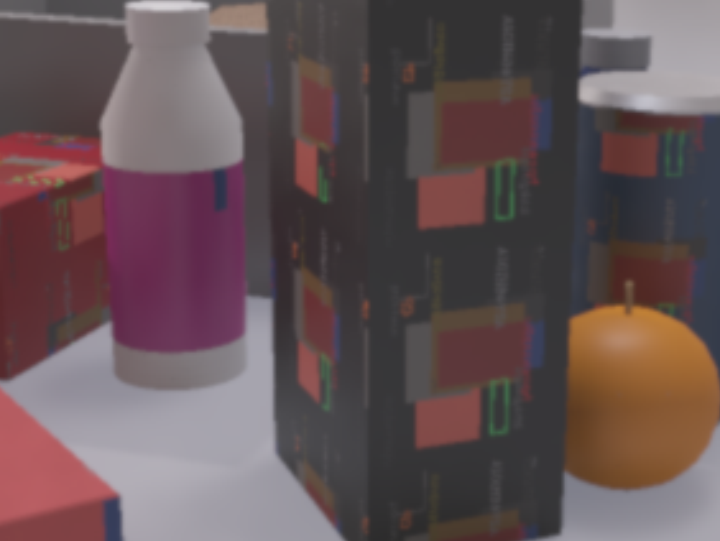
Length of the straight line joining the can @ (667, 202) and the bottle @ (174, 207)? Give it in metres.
0.180 m

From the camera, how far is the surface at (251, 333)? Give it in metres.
0.632 m

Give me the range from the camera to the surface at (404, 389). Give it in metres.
0.413 m

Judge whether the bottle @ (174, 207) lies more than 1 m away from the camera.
no

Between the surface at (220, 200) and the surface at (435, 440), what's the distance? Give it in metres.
0.170 m

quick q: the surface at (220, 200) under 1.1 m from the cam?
yes

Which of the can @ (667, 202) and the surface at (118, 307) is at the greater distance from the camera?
the surface at (118, 307)

